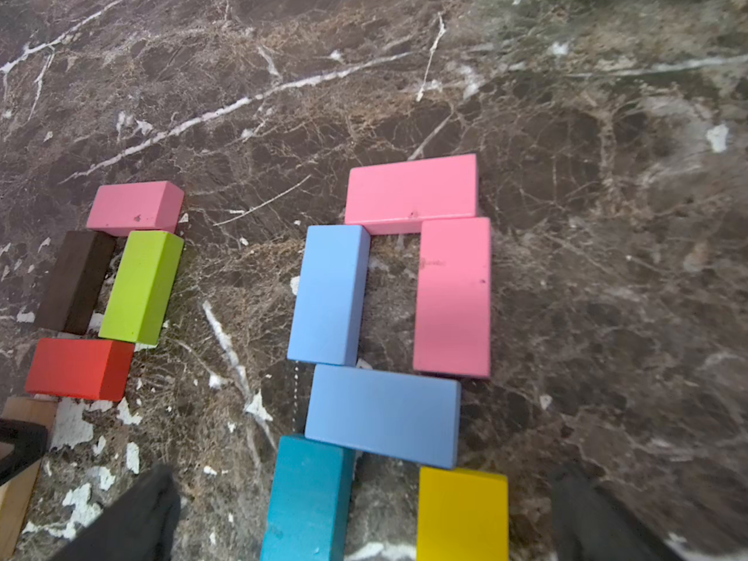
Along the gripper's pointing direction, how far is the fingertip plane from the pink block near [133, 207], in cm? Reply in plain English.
Looking down the gripper's axis, the fingertips are behind the pink block near [133, 207] by 16.9 centimetres.
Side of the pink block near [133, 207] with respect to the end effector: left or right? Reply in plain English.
With the gripper as reference, the pink block near [133, 207] sits to the left.
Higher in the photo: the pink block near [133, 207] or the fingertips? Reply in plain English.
In the photo, the pink block near [133, 207] appears higher than the fingertips.
